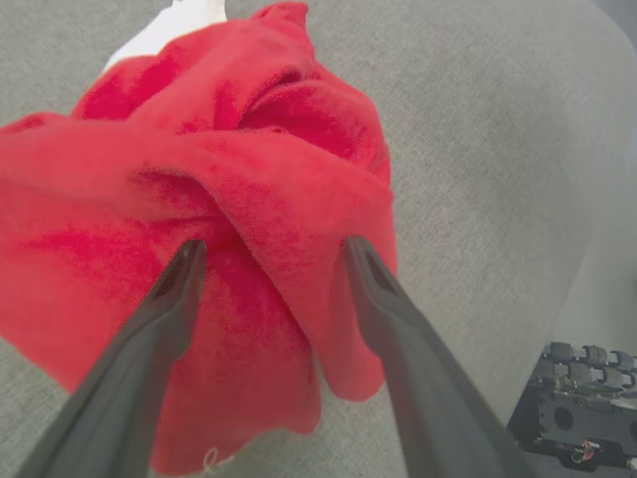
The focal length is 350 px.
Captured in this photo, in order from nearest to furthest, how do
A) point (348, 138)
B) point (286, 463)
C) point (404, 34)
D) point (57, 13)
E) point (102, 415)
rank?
point (102, 415), point (348, 138), point (286, 463), point (57, 13), point (404, 34)

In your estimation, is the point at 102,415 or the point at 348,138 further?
the point at 348,138

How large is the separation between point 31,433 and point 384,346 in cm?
15.5

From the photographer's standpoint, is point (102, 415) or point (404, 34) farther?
point (404, 34)

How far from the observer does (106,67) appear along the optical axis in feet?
0.63

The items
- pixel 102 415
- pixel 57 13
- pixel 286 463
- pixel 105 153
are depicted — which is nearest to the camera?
pixel 102 415

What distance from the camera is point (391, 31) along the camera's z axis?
10.58 inches

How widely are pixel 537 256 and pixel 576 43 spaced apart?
0.23 meters

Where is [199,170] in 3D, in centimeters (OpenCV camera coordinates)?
(-3.2, -1.8, 9.1)

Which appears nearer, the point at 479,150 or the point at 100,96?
the point at 100,96

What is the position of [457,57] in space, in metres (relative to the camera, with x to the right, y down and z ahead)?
(0.108, -0.142, 0.278)

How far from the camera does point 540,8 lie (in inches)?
13.20

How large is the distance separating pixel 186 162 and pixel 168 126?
0.02 m

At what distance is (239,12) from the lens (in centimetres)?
23.7

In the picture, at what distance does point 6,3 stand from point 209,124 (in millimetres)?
244

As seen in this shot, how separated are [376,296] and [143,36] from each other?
0.21 meters

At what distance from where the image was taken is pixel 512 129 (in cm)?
26.9

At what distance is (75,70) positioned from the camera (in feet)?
0.65

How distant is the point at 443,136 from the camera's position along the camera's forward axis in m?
0.25

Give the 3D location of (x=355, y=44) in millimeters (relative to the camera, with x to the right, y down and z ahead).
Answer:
(26, -141, 253)

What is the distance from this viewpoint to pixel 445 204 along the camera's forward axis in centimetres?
23.0

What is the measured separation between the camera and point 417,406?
6.5 centimetres

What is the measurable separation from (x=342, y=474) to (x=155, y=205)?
15.0 cm
